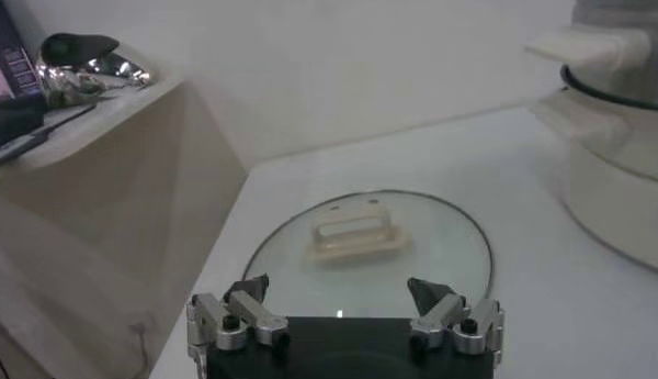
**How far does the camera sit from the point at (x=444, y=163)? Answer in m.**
It's about 0.552 m away.

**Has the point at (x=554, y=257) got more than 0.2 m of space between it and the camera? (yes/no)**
yes

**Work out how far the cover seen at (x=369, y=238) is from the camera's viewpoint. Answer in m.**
0.391 m, roughly.

